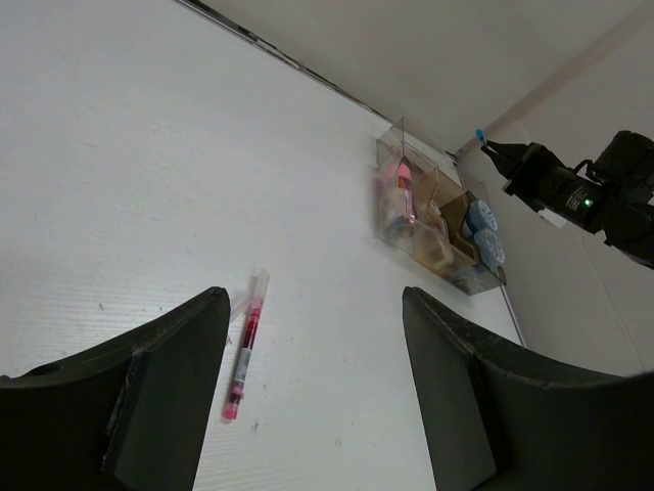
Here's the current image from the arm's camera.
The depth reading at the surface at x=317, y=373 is 38.5 cm.
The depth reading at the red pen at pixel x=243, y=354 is 33.8 cm.
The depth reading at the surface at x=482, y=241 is 61.8 cm.
